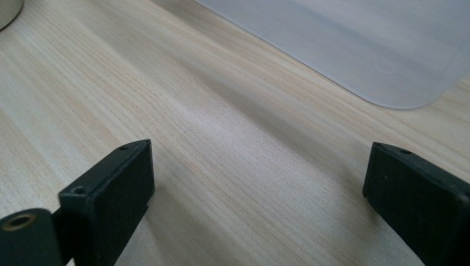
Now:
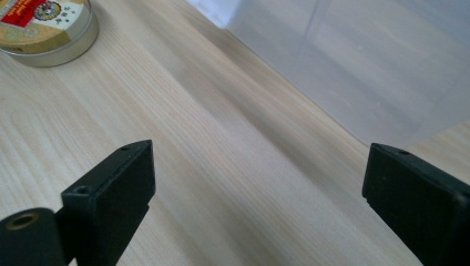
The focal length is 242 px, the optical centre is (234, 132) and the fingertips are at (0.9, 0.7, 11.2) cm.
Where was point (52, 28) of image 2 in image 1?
out of view
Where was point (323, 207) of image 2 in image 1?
[327, 195]
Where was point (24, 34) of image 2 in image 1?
out of view
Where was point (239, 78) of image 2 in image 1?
[199, 42]
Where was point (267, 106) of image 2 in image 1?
[236, 71]
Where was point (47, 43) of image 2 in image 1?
out of view
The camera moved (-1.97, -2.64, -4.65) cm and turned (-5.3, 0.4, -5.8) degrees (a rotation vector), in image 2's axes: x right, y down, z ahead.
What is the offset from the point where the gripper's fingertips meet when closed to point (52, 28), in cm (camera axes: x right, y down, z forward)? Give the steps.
Same point in image 1: out of view, so can't triangulate
Depth: about 16.1 cm
Right of the camera = (x - centre x) * depth / focal length = (52 - 234) * 16.1 / 242 = -12.1 cm
Down from the camera = (y - centre y) * depth / focal length = (28 - 132) * 16.1 / 242 = -6.9 cm
From the fingertips = (right, down, depth) - fingertips = (-12.1, -6.9, 16.1) - (0.9, 0.7, 11.2) = (-13.0, -7.6, 4.9) cm
Between the fingers? no
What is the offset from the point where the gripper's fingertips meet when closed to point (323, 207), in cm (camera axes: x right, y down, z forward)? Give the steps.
Same point in image 1: (327, 195)
Lens distortion: small
With the camera's turn undone = (327, 195) rotated by (5.3, -0.4, 5.8) degrees = (318, 180)
Shift in y = 180 - 207 = -27 px
Pixels from centre = 180 - 132 = 48 px
Depth = (focal length * move down - pixels from centre * move ahead) / shift = (242 * (-2.64) - 48 * (-4.65)) / (-27) = (-638.88 - (-223.2)) / (-27) = -415.68 / (-27) = 15.4 cm
Right of the camera = (x - centre x) * depth / focal length = (323 - 234) * 15.4 / 242 = 5.7 cm
Down from the camera = (y - centre y) * depth / focal length = (207 - 132) * 15.4 / 242 = 4.8 cm
From the fingertips = (right, down, depth) - fingertips = (5.7, 4.8, 15.4) - (0.9, 0.7, 11.2) = (4.8, 4.1, 4.2) cm
Between the fingers? no
